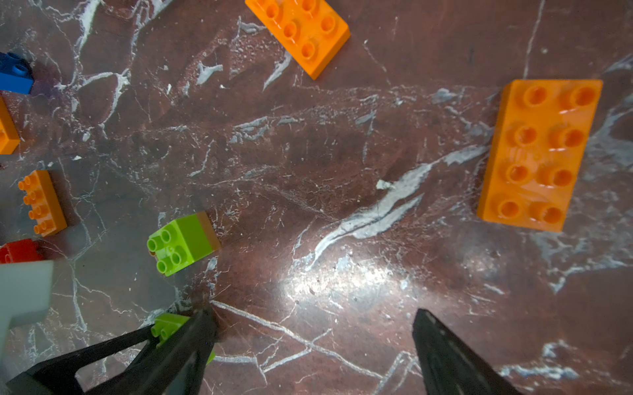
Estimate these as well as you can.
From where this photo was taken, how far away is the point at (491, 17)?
Approx. 4.4 in
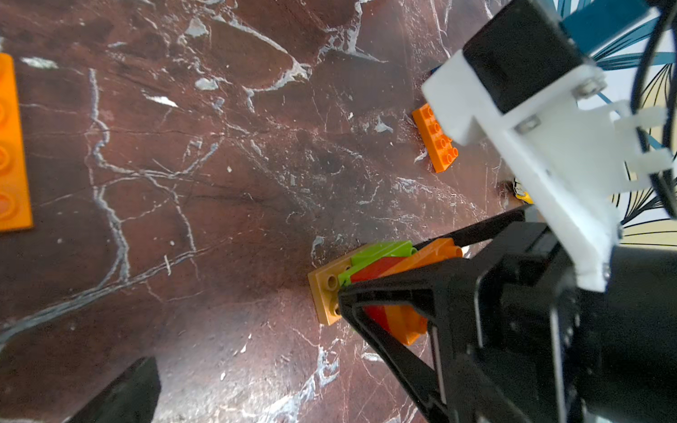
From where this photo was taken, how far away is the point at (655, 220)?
Approx. 21.5 in
